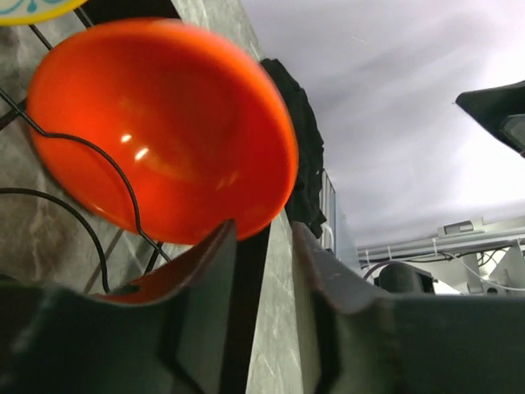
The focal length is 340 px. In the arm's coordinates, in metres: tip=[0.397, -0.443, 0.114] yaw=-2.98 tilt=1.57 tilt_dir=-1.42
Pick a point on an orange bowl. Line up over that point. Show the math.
Orange bowl: pixel (184, 110)
Going straight down, the gripper lands at: (109, 266)
Error right in the image ≈ -0.040 m, ignoring height (the point only appears right of the landing spot because of the viewpoint)
Error up in the image ≈ 0.046 m
Image right, in the arm's axes = (cos(yaw), sin(yaw)) = (cos(-2.98), sin(-2.98)) = (-0.987, -0.161)
Image up, in the arm's axes = (-sin(yaw), cos(yaw)) = (0.161, -0.987)
Move = error right × image right + error up × image up = -0.040 × (-0.987, -0.161) + 0.046 × (0.161, -0.987) = (0.047, -0.039) m
Goal = tip + move = (0.397, -0.443) + (0.047, -0.039) = (0.444, -0.482) m
Length of the move = √(0.047² + (-0.039)²) = 0.061 m
Lined up before the move (within 0.02 m)? 0.061 ≥ 0.02, so no
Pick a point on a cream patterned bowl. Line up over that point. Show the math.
Cream patterned bowl: pixel (31, 0)
Going straight down, the gripper lands at: (109, 266)
Error right in the image ≈ -0.104 m
Error up in the image ≈ 0.037 m
Image right, in the arm's axes = (cos(yaw), sin(yaw)) = (cos(-2.98), sin(-2.98)) = (-0.987, -0.161)
Image up, in the arm's axes = (-sin(yaw), cos(yaw)) = (0.161, -0.987)
Move = error right × image right + error up × image up = -0.104 × (-0.987, -0.161) + 0.037 × (0.161, -0.987) = (0.109, -0.020) m
Goal = tip + move = (0.397, -0.443) + (0.109, -0.020) = (0.506, -0.463) m
Length of the move = √(0.109² + (-0.020)²) = 0.111 m
Lined up before the move (within 0.02 m)? 0.111 ≥ 0.02, so no
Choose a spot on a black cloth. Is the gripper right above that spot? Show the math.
Black cloth: pixel (302, 206)
Going straight down, the gripper lands at: (109, 266)
Error right in the image ≈ 0.251 m
Error up in the image ≈ 0.198 m
Image right, in the arm's axes = (cos(yaw), sin(yaw)) = (cos(-2.98), sin(-2.98)) = (-0.987, -0.161)
Image up, in the arm's axes = (-sin(yaw), cos(yaw)) = (0.161, -0.987)
Move = error right × image right + error up × image up = 0.251 × (-0.987, -0.161) + 0.198 × (0.161, -0.987) = (-0.216, -0.236) m
Goal = tip + move = (0.397, -0.443) + (-0.216, -0.236) = (0.181, -0.679) m
Length of the move = √((-0.216)² + (-0.236)²) = 0.320 m
Lined up (within 0.02 m)? 0.320 ≥ 0.02, so no
